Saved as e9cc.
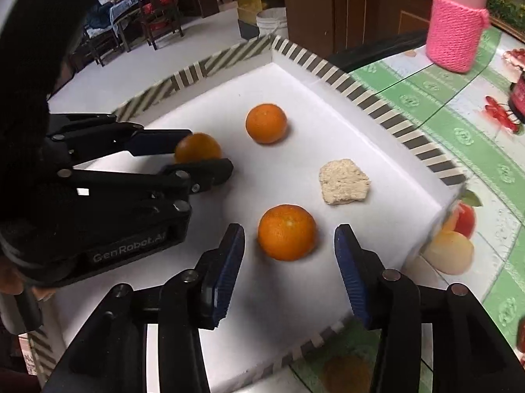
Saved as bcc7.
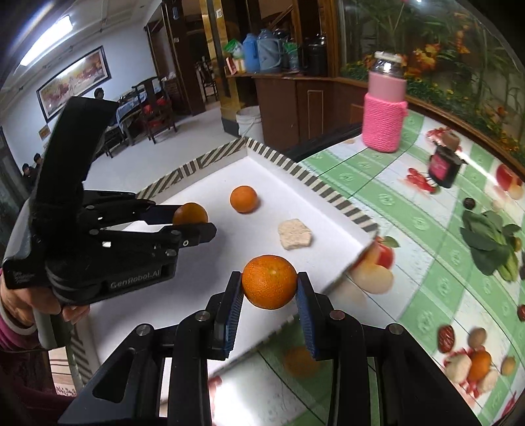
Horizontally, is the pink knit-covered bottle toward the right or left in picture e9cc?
right
